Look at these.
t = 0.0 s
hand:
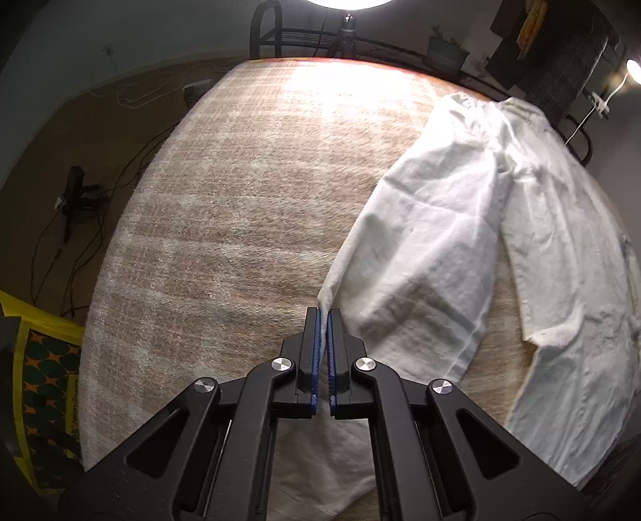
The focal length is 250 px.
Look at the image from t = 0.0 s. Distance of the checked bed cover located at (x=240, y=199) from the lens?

16.6 cm

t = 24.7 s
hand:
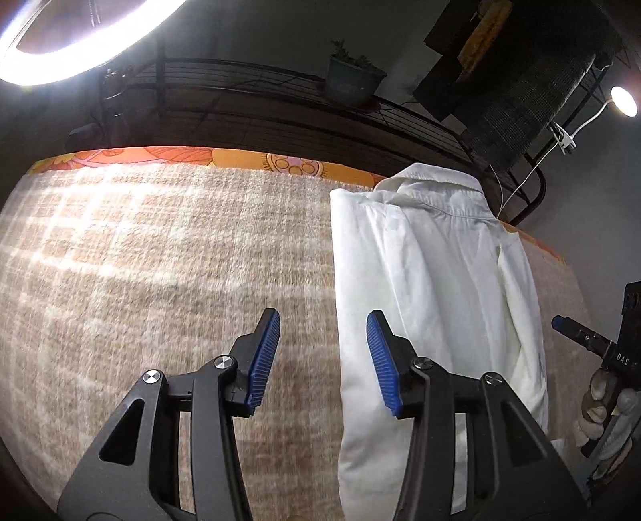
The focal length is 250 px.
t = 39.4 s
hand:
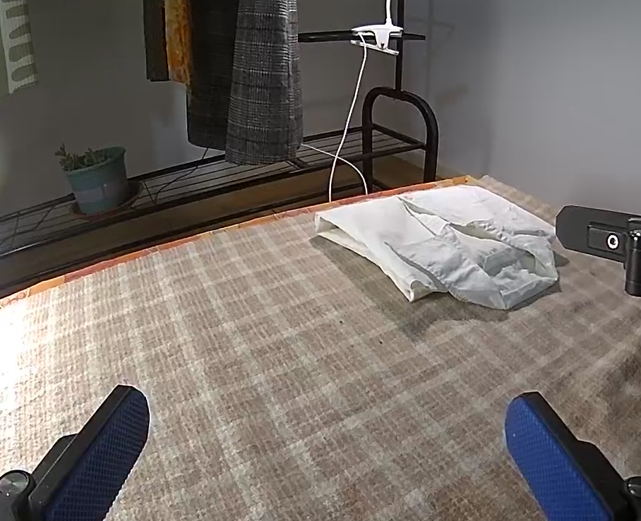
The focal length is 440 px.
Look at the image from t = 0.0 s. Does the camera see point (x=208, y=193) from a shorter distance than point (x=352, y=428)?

no

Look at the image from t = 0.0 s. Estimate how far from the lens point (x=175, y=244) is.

14.8 cm

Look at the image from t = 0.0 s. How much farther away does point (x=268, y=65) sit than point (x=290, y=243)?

13.6 cm

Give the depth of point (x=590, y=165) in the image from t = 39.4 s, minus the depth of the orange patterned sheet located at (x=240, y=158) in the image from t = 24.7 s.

81.3 cm

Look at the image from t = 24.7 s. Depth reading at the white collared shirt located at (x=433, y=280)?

17.6 cm

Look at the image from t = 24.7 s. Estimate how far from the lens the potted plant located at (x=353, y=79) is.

44.9 cm

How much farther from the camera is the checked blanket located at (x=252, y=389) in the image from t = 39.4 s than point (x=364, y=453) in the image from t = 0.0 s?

26.4 cm

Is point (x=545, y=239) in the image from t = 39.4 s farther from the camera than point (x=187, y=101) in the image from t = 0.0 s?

no

